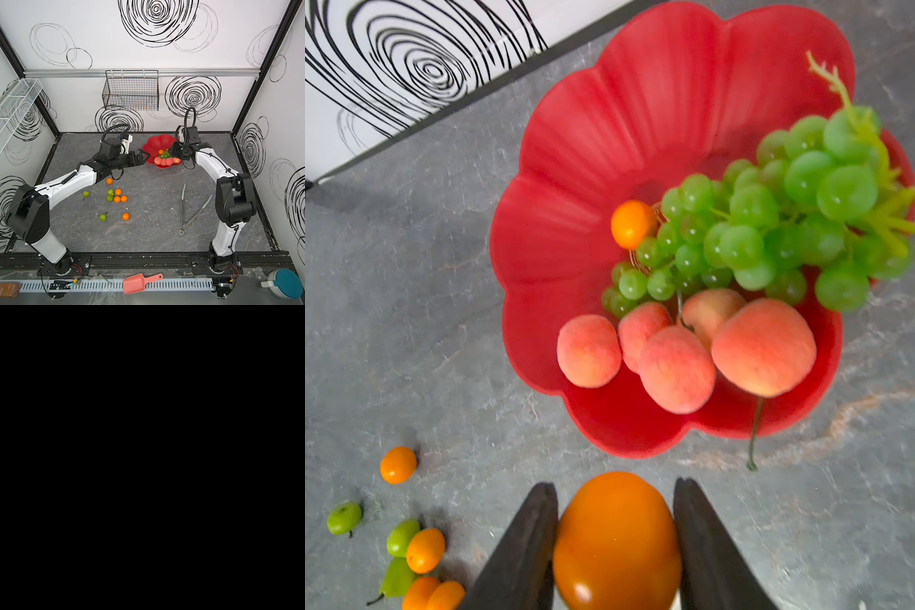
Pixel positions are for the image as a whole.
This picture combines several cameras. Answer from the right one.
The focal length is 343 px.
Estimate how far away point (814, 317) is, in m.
0.160
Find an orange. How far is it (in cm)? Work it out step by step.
Location: (617, 545)
Edges: (556, 541), (677, 541)
Span in the image = 677 − 556 = 121 px
Actual span ≈ 2.8 cm
Distance from the camera = focal length × actual span / span in the image = 343 × 2.8 / 121 = 7.9 cm
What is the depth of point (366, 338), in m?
0.450
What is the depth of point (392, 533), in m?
0.338
